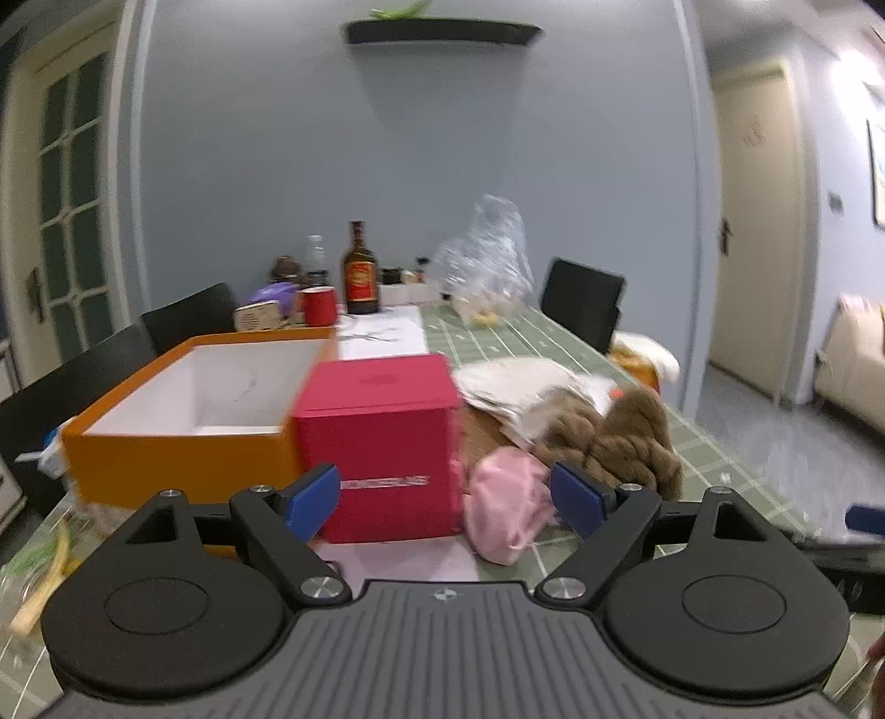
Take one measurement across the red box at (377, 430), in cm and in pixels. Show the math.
Real size ~ 15.5 cm
Endpoints: (372, 359), (385, 541)
Apparent size = sqrt((385 - 372)**2 + (541 - 359)**2) = 182 px
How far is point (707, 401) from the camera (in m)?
2.07
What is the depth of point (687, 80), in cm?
109.9
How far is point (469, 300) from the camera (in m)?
0.90
